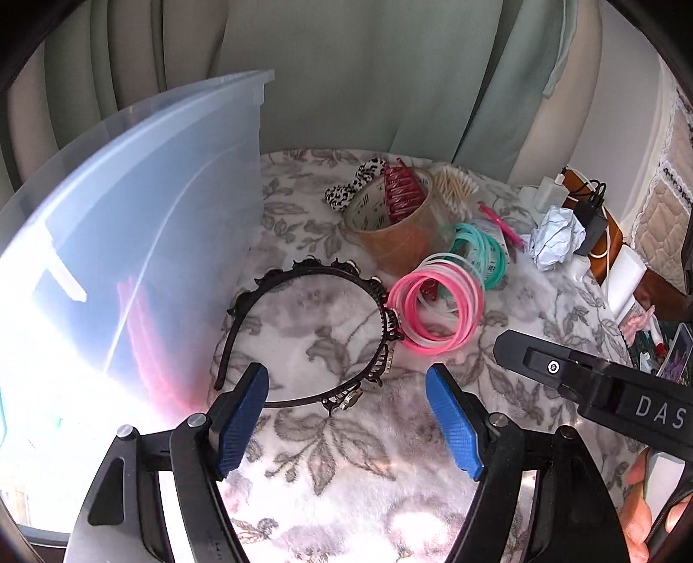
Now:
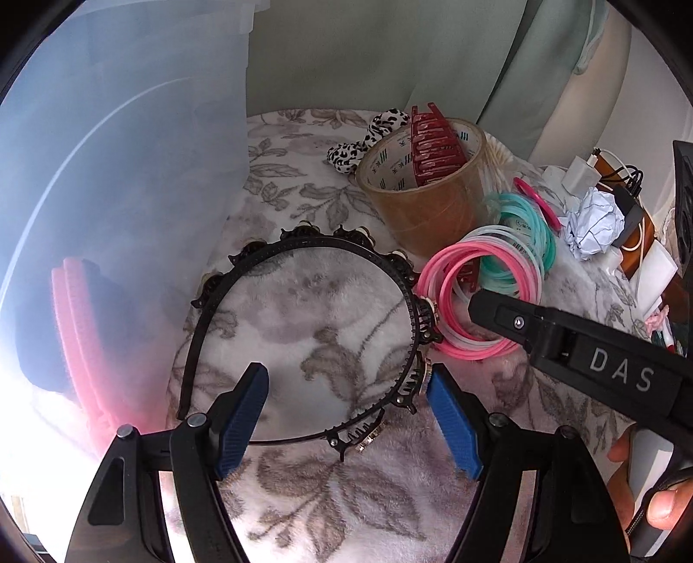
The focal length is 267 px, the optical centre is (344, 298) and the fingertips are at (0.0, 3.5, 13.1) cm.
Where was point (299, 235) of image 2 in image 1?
[306, 266]
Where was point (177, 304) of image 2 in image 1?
[215, 312]
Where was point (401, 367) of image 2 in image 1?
[373, 353]
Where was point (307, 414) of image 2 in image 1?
[309, 384]
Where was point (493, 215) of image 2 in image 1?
[449, 241]
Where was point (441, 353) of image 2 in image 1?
[405, 347]
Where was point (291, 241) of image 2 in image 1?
[300, 270]
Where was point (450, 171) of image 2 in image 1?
[411, 211]
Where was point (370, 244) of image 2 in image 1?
[356, 271]
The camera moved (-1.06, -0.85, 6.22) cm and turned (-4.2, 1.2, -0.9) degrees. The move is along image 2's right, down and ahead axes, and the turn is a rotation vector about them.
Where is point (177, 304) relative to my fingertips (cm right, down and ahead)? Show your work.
In image 1: (215, 312)
Lens distortion: too large to triangulate
Depth ≈ 12.5 cm
Right of the camera ≈ -9.1 cm
Down from the camera ≈ 0.4 cm
Offset = (right, down, depth) − fingertips = (-9.1, 0.4, 12.5) − (0.0, 3.5, 13.1) = (-9.1, -3.1, -0.6) cm
Between the fingers? no
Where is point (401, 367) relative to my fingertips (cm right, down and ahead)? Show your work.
In image 1: (373, 353)
Lens distortion: small
Without the rotation = (373, 353) rotated by (4.2, -1.2, 0.9) degrees = (366, 333)
Disparity in x = 366 − 401 = -35 px
Pixels from centre = 366 − 344 = 22 px
Depth = (focal length × move right − pixels from centre × move ahead) / disparity = (267 × (-1.06) − 22 × 6.22) / (-35) = (-283.02 − 136.84) / (-35) = -419.86 / (-35) = 12.0 cm
Right of the camera ≈ 2.7 cm
Down from the camera ≈ 3.2 cm
Offset = (right, down, depth) − fingertips = (2.7, 3.2, 12.0) − (0.0, 3.5, 13.1) = (2.7, -0.3, -1.1) cm
Between the fingers? maybe
